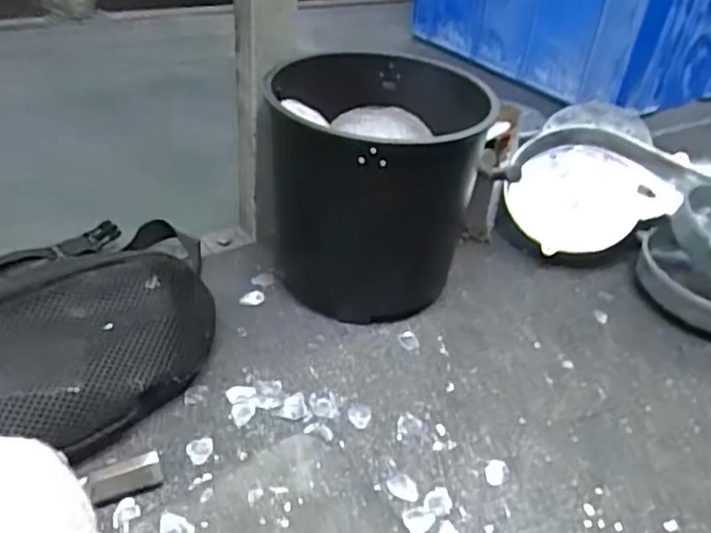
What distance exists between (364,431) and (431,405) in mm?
57

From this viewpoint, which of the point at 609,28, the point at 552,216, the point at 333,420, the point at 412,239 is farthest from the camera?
the point at 609,28

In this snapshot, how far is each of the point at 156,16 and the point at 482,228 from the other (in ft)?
3.655

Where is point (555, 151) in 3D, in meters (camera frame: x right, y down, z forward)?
(0.224, -0.129, 0.712)

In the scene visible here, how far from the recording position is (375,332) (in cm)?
54.6

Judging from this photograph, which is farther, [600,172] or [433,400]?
[600,172]

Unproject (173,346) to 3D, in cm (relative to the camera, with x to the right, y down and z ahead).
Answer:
(-12.9, 5.7, 45.2)

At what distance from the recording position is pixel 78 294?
452mm

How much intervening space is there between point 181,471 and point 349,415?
12.3cm

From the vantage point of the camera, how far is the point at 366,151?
0.446 meters

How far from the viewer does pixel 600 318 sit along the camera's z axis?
1.915ft

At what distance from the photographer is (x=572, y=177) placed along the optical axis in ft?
2.298

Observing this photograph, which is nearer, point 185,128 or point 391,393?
point 391,393

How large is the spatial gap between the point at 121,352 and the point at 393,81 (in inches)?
13.71

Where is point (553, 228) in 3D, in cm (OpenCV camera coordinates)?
(20.2, -3.8, 65.2)

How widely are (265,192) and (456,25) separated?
2.664ft

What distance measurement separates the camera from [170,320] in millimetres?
465

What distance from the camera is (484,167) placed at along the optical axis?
0.615 metres

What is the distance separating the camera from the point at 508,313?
0.577 m

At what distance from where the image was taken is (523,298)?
60.1cm

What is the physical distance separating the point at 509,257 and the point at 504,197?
63 mm

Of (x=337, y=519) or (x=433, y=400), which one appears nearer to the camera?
(x=337, y=519)

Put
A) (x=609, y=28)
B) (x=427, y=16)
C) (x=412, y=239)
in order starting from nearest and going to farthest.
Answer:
1. (x=412, y=239)
2. (x=609, y=28)
3. (x=427, y=16)
